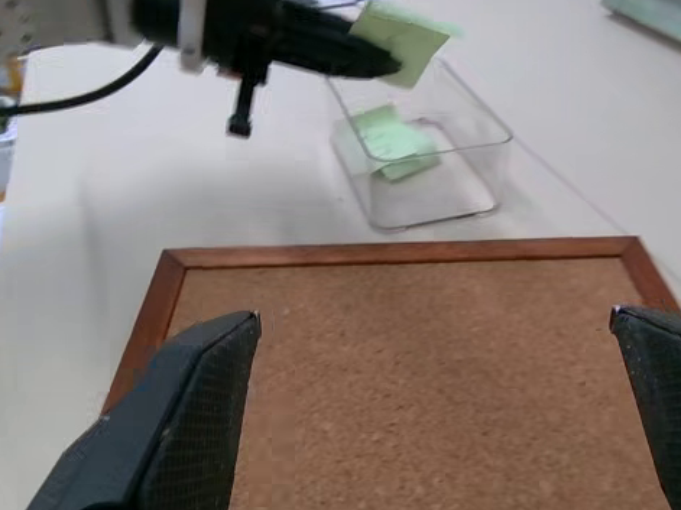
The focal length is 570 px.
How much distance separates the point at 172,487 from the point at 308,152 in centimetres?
39.3

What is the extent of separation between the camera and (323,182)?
41.2 centimetres

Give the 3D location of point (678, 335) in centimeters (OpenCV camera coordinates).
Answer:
(4.9, 1.2, 7.9)

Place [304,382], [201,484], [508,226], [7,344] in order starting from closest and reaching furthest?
[201,484], [304,382], [7,344], [508,226]

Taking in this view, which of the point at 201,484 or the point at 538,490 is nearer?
the point at 201,484

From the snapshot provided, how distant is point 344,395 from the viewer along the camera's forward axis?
261mm

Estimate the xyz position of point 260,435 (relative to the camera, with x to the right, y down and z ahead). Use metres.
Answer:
(-0.034, 0.079, 0.247)

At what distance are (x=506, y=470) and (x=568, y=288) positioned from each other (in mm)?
122

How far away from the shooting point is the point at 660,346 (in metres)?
0.09

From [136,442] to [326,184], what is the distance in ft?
1.16

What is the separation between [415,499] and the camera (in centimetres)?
22.1

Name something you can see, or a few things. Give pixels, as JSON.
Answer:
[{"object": "clear box", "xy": [424, 161]}]

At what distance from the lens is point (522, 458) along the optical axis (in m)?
0.23

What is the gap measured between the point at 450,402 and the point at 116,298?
19.6 cm

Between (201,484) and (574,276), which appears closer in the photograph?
(201,484)

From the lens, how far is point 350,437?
24.4 cm

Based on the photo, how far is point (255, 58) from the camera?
299 millimetres

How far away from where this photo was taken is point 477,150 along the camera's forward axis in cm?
35.8
